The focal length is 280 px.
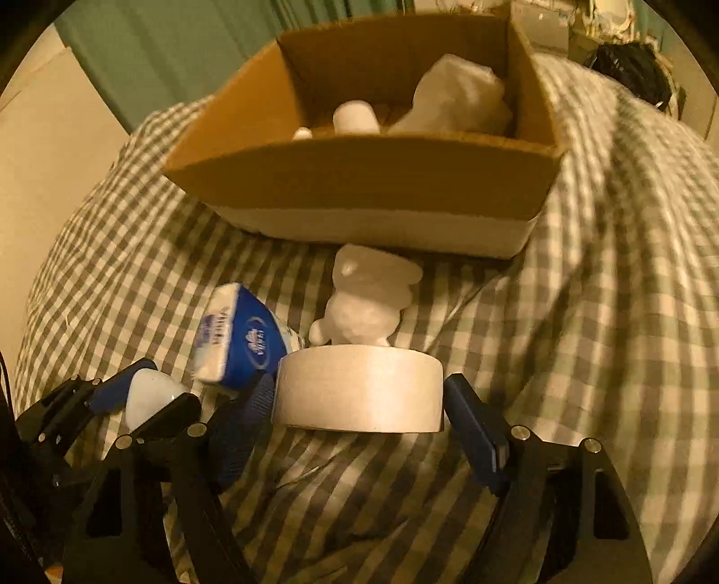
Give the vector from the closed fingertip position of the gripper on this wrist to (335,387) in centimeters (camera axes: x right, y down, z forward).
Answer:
(-0.9, -0.8, -4.1)

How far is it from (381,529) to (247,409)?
9.6 cm

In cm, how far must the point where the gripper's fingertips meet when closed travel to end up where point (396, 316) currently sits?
4.6

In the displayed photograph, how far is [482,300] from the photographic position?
6.14 inches

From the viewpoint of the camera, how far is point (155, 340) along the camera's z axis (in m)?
0.168

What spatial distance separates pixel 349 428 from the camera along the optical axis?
8.2 centimetres

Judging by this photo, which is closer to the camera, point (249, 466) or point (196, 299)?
point (249, 466)

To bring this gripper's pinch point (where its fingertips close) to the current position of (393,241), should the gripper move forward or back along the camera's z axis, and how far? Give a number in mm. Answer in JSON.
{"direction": "forward", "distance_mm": 25}

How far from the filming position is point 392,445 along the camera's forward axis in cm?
13.9

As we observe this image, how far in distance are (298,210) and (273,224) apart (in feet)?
0.107

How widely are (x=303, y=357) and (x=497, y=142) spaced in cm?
10.2

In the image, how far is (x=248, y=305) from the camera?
126mm

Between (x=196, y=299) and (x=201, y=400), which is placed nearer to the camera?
(x=201, y=400)

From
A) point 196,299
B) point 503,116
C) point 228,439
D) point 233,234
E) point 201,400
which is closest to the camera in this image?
point 228,439

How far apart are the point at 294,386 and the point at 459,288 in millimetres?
117

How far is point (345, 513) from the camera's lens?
0.115 metres

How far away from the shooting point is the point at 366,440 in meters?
0.145

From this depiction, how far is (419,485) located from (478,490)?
0.038 metres

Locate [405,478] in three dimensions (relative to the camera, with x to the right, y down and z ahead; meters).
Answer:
(0.024, 0.092, 0.122)

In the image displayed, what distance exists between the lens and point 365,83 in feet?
0.700

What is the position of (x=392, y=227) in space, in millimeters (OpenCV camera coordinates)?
(17, -38, 140)

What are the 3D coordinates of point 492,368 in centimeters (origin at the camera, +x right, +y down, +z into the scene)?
(7.2, 3.6, 13.6)

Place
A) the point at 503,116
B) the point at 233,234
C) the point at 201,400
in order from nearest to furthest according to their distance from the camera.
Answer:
the point at 503,116 → the point at 201,400 → the point at 233,234

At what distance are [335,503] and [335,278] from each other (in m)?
0.127

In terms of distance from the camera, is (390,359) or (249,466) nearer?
(390,359)

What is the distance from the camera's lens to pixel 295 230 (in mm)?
169

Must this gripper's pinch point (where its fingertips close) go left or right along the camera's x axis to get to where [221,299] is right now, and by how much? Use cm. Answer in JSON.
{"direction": "left", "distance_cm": 6.7}
